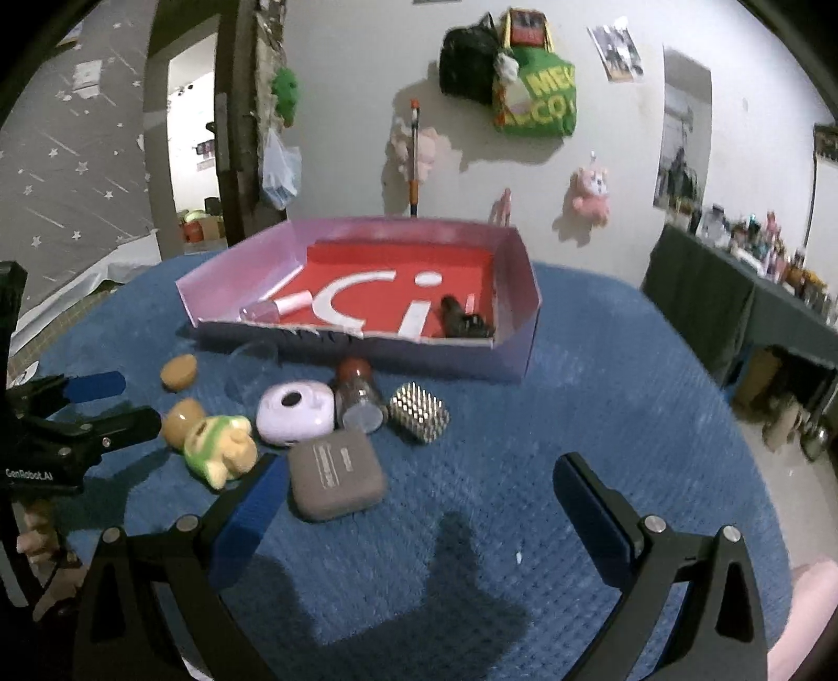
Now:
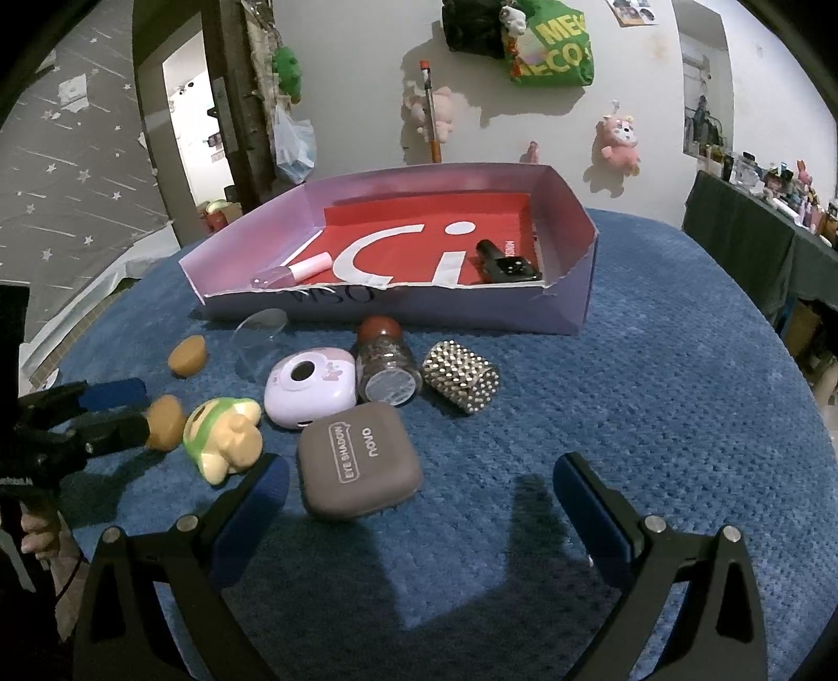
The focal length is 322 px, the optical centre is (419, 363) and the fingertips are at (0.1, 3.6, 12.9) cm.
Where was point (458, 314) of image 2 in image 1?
[420, 361]
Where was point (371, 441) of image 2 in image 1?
[348, 459]
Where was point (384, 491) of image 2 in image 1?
[358, 497]
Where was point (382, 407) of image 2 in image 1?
[356, 434]
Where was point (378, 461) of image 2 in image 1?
[353, 474]
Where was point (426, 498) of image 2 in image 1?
[389, 506]
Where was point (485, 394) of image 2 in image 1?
[438, 429]
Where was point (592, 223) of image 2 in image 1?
[538, 293]
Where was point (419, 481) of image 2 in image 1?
[384, 492]
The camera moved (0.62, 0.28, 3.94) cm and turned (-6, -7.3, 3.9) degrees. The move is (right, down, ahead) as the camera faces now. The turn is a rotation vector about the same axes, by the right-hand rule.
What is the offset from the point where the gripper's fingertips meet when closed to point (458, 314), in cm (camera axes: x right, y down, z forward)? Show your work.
In image 1: (420, 361)
Lens distortion: too large to triangulate
Depth ≈ 18.7 cm
Right of the camera = (x − centre x) × depth ÷ focal length = (458 − 419) × 18.7 ÷ 322 = 2.3 cm
Down from the camera = (y − centre y) × depth ÷ focal length = (314 − 363) × 18.7 ÷ 322 = -2.8 cm
From the fingertips = (right, down, depth) − fingertips = (2.3, -2.8, 18.7) − (0.1, 3.6, 12.9) = (2.2, -6.4, 5.8) cm
Between the fingers? no
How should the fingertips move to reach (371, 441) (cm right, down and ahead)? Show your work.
In image 1: (348, 459)
Lens distortion: too large to triangulate
Depth ≈ 12.6 cm
Right of the camera = (x − centre x) × depth ÷ focal length = (371 − 419) × 12.6 ÷ 322 = -1.9 cm
Down from the camera = (y − centre y) × depth ÷ focal length = (441 − 363) × 12.6 ÷ 322 = 3.1 cm
From the fingertips = (right, down, depth) − fingertips = (-1.9, 3.1, 12.6) − (0.1, 3.6, 12.9) = (-2.0, -0.5, -0.3) cm
Between the fingers? maybe
